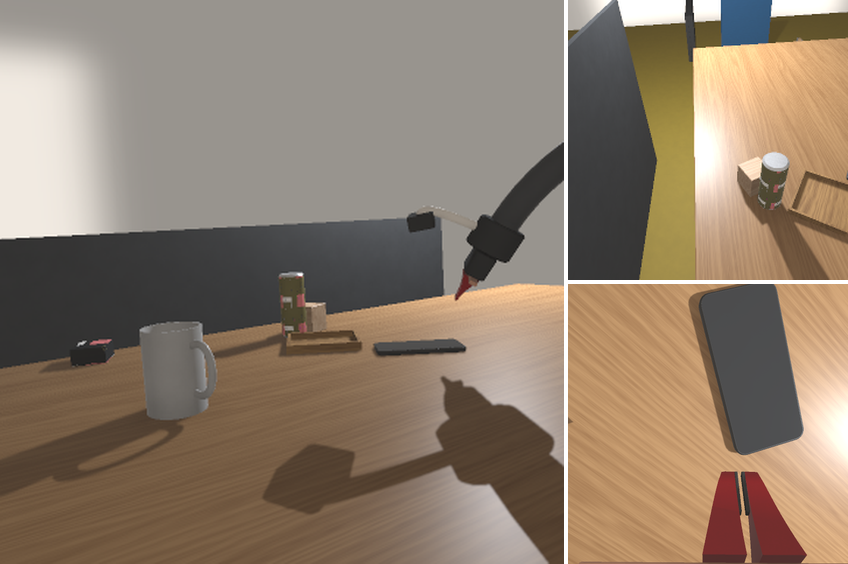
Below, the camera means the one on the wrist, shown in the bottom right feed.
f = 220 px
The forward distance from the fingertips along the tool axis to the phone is 11.2 centimetres.
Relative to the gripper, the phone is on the right.
